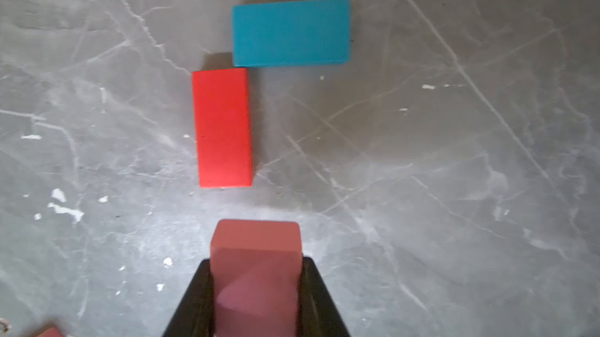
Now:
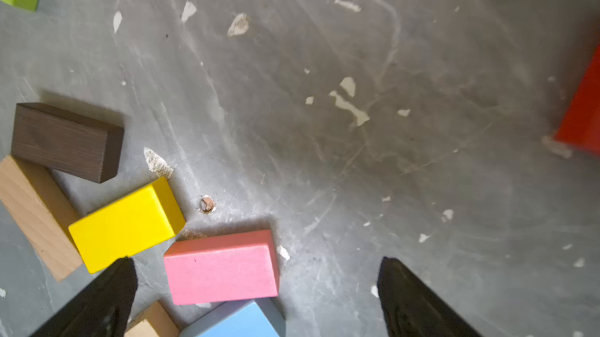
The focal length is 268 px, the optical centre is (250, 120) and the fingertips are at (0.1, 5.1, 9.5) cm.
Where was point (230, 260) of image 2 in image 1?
out of view
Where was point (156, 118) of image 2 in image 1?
out of view
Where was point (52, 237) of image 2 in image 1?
out of view
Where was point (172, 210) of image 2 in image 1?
out of view
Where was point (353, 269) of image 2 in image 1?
[125, 331]
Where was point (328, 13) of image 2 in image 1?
[21, 147]
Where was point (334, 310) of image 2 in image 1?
out of view
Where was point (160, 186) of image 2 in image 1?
out of view
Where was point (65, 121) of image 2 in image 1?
out of view
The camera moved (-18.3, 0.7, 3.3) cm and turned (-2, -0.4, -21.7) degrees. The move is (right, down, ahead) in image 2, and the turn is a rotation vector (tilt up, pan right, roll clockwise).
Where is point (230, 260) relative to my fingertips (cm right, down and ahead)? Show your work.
In image 1: out of view, so can't triangulate
Estimated depth ≈ 14.6 cm
Right of the camera ≈ -1.1 cm
Down from the camera ≈ 7.1 cm
Offset = (right, down, depth) - fingertips = (-1.1, 7.1, 14.6) - (0.1, 5.1, 9.5) = (-1.2, 2.0, 5.1) cm
Between the fingers? no
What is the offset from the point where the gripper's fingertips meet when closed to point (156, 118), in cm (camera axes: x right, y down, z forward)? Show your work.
In image 1: out of view, so can't triangulate
Estimated depth ≈ 15.8 cm
Right of the camera = (x - centre x) * depth / focal length = (156 - 250) * 15.8 / 268 = -5.5 cm
Down from the camera = (y - centre y) * depth / focal length = (118 - 120) * 15.8 / 268 = -0.1 cm
Offset = (right, down, depth) - fingertips = (-5.5, -0.1, 15.8) - (0.1, 5.1, 9.5) = (-5.6, -5.2, 6.3) cm
Between the fingers? no
